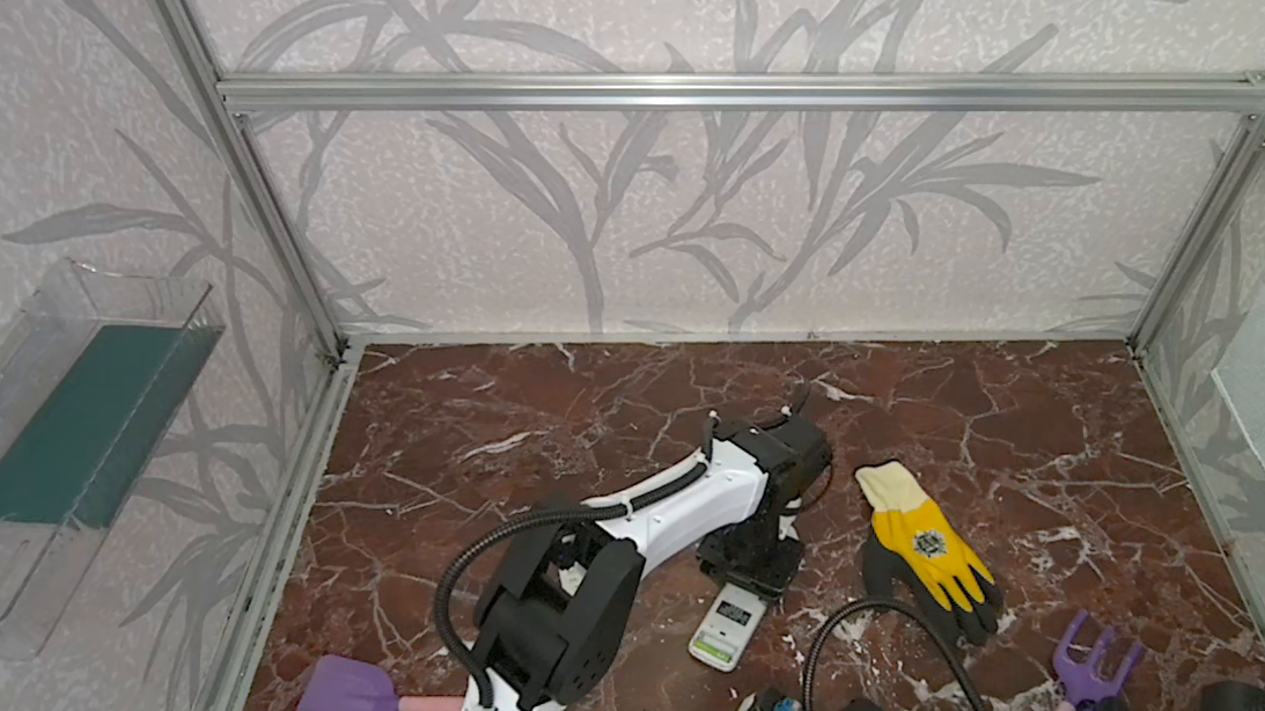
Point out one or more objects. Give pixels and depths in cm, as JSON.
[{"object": "purple toy shovel pink handle", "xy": [339, 693], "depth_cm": 89.5}]
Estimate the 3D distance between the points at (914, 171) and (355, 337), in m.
0.838
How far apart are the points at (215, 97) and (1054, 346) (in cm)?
112.9
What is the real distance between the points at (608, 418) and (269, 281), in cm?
48.4
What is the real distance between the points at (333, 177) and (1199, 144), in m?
1.081
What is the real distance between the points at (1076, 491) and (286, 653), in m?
0.965
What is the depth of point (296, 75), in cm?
96.6
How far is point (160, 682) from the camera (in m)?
0.907
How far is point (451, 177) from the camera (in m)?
1.084
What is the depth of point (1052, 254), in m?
1.192
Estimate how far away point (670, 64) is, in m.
0.974
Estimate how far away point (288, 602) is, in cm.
98.6
